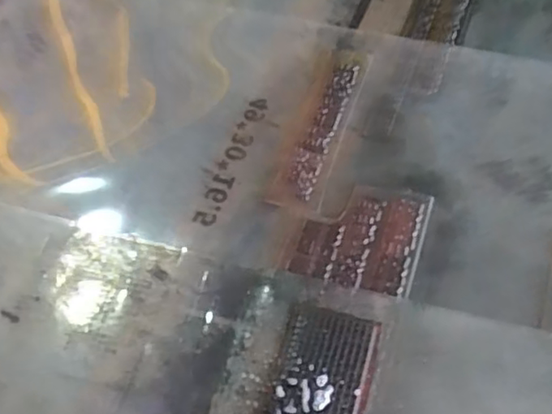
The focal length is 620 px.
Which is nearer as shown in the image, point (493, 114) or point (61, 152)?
point (493, 114)

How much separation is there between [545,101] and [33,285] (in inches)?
17.53

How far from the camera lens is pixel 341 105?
21.66 inches

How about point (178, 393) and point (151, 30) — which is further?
point (151, 30)

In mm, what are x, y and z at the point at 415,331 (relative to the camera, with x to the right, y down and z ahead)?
(96, 86, 423)

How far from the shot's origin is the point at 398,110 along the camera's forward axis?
21.35 inches

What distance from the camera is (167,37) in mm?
637

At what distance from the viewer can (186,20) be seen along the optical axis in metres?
0.633

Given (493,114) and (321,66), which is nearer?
(493,114)

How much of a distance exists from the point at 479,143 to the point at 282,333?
0.232 m

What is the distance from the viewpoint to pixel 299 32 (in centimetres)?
61.6

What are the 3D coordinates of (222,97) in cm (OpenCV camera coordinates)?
(-5.5, -11.3, 63.8)

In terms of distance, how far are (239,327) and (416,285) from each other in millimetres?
131

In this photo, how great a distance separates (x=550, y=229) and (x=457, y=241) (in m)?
0.072

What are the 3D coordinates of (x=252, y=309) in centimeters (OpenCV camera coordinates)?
(-1.7, 7.4, 44.7)

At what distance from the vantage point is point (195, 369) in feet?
1.402

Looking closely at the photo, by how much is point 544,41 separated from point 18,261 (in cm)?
50.4

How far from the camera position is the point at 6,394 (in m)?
0.429

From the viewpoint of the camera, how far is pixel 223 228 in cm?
49.4

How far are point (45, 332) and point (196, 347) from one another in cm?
11.4

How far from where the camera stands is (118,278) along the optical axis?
470 mm

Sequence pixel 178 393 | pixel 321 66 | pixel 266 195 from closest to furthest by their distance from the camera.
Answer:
pixel 178 393 → pixel 266 195 → pixel 321 66

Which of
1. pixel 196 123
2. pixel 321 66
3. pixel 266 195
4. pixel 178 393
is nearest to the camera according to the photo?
pixel 178 393
